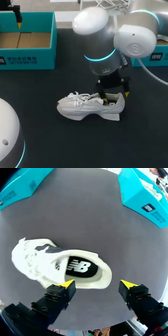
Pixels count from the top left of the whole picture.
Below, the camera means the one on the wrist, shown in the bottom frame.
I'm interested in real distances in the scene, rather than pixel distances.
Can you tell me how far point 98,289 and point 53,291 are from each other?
0.656 ft

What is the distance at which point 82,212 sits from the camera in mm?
220

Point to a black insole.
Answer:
[80, 267]

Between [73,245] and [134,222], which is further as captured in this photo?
[134,222]

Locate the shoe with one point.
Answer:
(47, 262)

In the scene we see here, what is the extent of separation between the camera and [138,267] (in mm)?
252

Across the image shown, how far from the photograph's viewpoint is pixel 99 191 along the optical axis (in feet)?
0.740

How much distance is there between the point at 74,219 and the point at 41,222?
0.117 m

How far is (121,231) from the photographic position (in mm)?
239

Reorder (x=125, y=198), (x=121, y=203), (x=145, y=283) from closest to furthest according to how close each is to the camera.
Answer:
(x=125, y=198), (x=121, y=203), (x=145, y=283)

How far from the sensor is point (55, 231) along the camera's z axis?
21.2cm

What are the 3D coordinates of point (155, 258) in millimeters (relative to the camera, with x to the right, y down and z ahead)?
(405, 33, 272)

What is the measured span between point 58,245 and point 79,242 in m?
0.066

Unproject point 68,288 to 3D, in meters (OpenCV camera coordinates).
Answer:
(-0.023, 0.050, 0.092)

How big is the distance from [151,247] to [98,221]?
312mm

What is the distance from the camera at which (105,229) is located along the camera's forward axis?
231 millimetres

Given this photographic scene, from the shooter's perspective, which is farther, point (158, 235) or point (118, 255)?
point (158, 235)

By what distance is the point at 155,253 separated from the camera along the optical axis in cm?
27.1

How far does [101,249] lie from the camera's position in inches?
9.06
